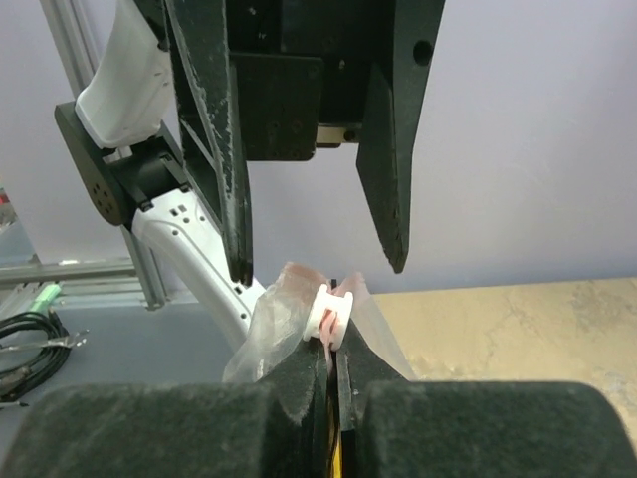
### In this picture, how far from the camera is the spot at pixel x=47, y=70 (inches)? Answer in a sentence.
In camera coordinates, the spot at pixel x=47, y=70 has a depth of 26.8 in.

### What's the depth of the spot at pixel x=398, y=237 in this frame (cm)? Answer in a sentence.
The spot at pixel x=398, y=237 lies at roughly 15.3 cm from the camera.

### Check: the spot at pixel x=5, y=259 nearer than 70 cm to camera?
Nope

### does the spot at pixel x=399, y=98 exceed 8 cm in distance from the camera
Yep

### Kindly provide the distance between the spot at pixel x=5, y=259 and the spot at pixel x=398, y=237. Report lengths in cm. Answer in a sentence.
The distance from the spot at pixel x=5, y=259 to the spot at pixel x=398, y=237 is 110.8 cm.

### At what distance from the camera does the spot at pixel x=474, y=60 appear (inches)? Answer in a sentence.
The spot at pixel x=474, y=60 is at a depth of 22.6 in.

